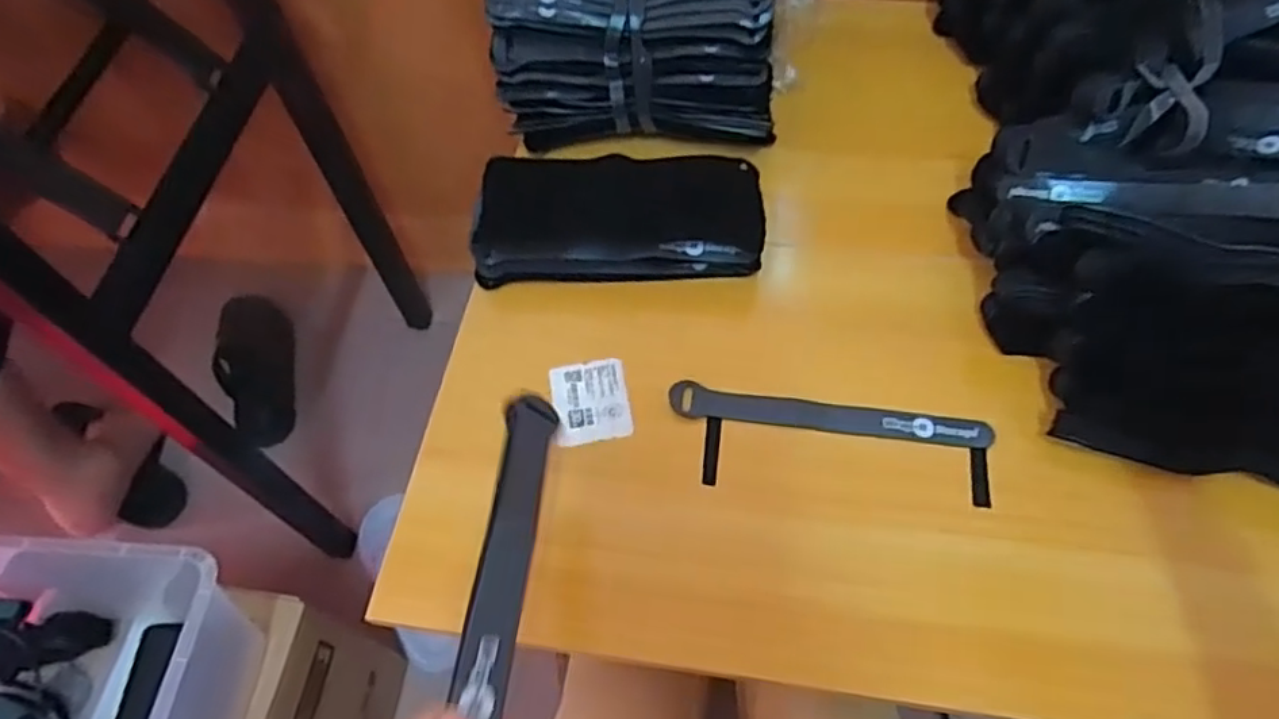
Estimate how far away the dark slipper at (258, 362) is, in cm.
111.8
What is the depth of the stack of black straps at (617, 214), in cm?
55.3
